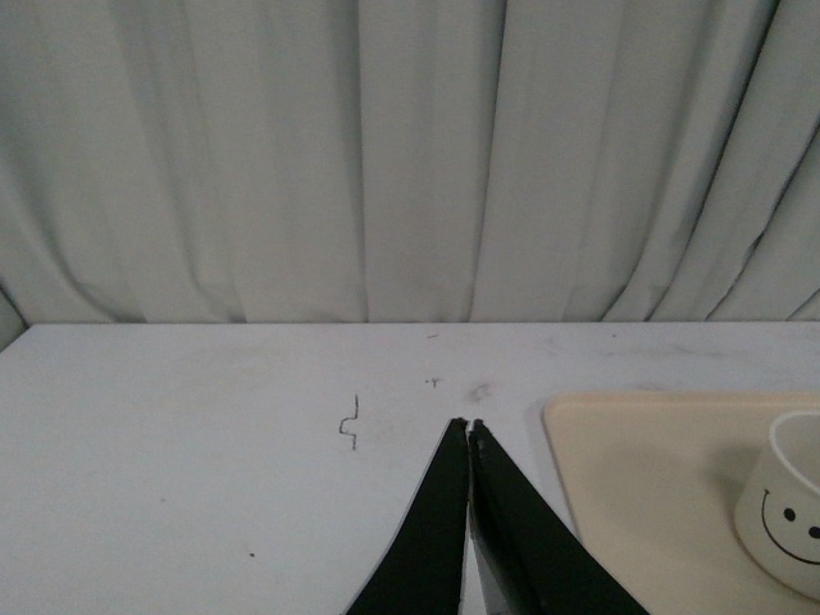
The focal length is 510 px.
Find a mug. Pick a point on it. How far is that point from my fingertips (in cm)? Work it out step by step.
Where the fingertips would meet: at (454, 422), depth: about 10.2 cm
Mug: at (778, 505), depth: about 31.7 cm
Ahead = object depth - fingertip depth = 31.7 - 10.2 = 21.5 cm
Right of the fingertips: about 22.2 cm
Down from the fingertips: about 9.8 cm
Distance = sqrt(ahead^2 + right^2 + down^2) = sqrt(21.5^2 + 22.2^2 + 9.8^2) = 32.4 cm
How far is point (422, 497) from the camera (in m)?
0.076
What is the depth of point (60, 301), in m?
0.575
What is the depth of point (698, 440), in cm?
44.1
